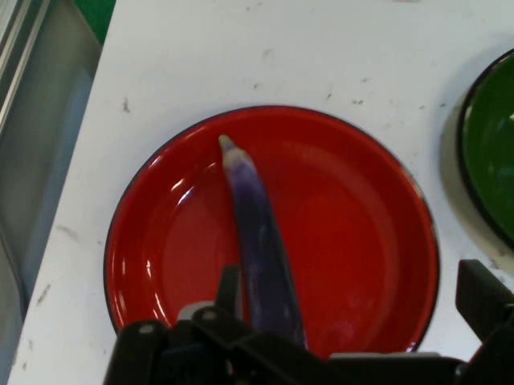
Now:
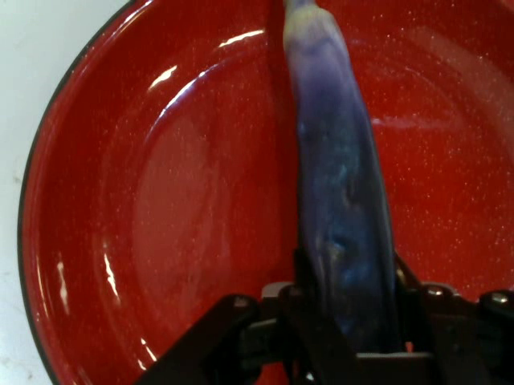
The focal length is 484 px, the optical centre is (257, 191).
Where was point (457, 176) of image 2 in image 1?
[337, 230]
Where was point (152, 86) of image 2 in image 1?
[172, 189]
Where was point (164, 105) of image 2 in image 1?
[179, 198]
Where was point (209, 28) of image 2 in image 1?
[202, 158]
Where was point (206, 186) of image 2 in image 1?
[201, 241]
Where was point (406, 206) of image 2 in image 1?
[309, 247]
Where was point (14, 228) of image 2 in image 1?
[97, 269]
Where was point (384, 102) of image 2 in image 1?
[297, 192]
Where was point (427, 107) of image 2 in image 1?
[320, 194]
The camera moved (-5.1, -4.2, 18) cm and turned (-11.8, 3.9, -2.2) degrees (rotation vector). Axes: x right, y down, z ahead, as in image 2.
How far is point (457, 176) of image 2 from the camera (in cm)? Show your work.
Same point in image 1: (337, 230)
Lens distortion: small
With the camera's turn undone = (337, 230) rotated by (11.8, -3.9, 2.2) degrees = (304, 132)
Parallax in x = 304 - 457 = -153 px
Pixels from centre = 304 - 257 = 47 px
Depth = (focal length * move right - pixels from centre * move ahead) / parallax = (484 * (-5.1) - 47 * 18) / (-153) = (-2468.4 - 846) / (-153) = -3314.4 / (-153) = 21.7 cm
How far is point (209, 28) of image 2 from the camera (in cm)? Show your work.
Same point in image 1: (202, 158)
Lens distortion: small
With the camera's turn undone = (202, 158) rotated by (11.8, -3.9, 2.2) degrees = (169, 51)
Parallax in x = 169 - 209 = -40 px
Pixels from centre = 169 - 257 = -88 px
Depth = (focal length * move right - pixels from centre * move ahead) / parallax = (484 * (-5.1) - (-88) * 18) / (-40) = (-2468.4 - (-1584)) / (-40) = -884.4 / (-40) = 22.1 cm
